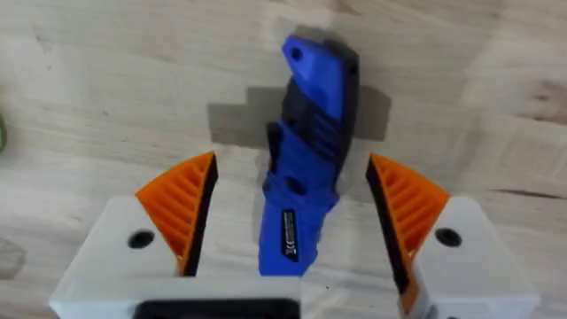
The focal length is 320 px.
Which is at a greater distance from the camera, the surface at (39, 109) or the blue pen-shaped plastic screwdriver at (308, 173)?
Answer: The more distant is the surface at (39, 109).
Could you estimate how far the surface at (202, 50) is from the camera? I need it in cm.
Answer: Roughly 21.3 cm from the viewpoint.
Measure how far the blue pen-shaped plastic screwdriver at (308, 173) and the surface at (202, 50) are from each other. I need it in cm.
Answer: About 10.7 cm apart.
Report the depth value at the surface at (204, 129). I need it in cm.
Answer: 24.4 cm, roughly.
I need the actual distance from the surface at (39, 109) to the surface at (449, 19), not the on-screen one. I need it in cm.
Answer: Roughly 29.4 cm.
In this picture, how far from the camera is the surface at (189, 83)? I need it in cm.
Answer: Maybe 22.6 cm.
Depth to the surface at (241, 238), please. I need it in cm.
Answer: It's 30.3 cm away.
